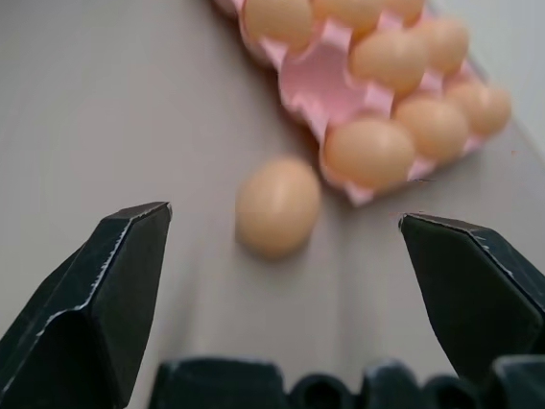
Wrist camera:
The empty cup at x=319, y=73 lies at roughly 22.7 cm from the camera.
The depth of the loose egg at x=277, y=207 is 16.8 cm.
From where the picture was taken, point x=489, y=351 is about 7.1 cm away.
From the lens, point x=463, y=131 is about 21.8 cm away.
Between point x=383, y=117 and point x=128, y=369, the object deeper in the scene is point x=383, y=117.
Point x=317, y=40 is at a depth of 22.4 cm.
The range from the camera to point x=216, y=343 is 16.4 cm.
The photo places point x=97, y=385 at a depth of 6.4 cm.
